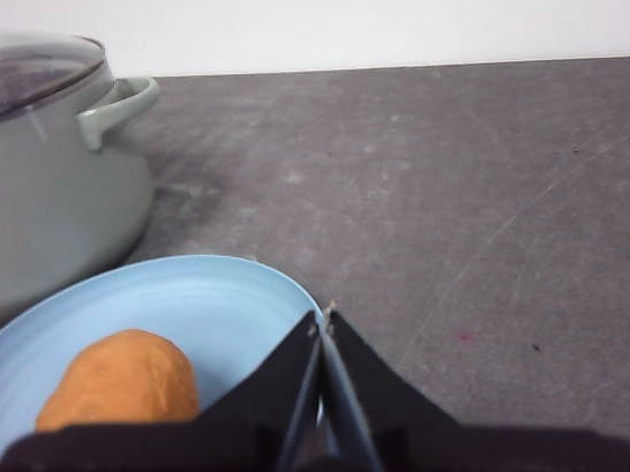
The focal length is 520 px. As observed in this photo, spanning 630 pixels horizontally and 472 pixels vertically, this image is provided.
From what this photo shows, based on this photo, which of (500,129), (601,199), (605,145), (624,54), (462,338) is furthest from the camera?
(624,54)

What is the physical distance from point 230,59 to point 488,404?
650 mm

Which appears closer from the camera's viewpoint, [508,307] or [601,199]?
[508,307]

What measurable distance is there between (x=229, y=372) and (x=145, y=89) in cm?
19.1

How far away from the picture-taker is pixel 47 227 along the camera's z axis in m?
0.317

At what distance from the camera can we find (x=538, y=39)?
26.18 inches

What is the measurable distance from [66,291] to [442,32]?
1.864 feet

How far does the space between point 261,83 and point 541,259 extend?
51.3cm

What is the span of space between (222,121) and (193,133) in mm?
42

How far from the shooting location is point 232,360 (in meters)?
0.295

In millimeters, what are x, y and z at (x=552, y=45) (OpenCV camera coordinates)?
(306, -246, 665)

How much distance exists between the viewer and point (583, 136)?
1.572ft

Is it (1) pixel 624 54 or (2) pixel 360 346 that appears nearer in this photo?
(2) pixel 360 346

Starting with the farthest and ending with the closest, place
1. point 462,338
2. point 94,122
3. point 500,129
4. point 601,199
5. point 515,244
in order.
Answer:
1. point 500,129
2. point 601,199
3. point 515,244
4. point 94,122
5. point 462,338

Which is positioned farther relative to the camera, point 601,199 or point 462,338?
point 601,199

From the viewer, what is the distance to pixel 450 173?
454 millimetres

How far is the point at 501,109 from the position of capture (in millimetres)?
556

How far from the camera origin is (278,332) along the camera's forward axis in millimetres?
306

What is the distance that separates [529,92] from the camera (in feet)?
1.921

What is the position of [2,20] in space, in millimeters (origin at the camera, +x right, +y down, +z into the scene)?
(-479, -332, 799)

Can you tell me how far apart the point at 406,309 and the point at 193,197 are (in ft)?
0.789

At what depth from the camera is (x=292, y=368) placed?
0.098m

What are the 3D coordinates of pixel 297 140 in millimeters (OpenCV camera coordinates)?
(-19, -103, 558)
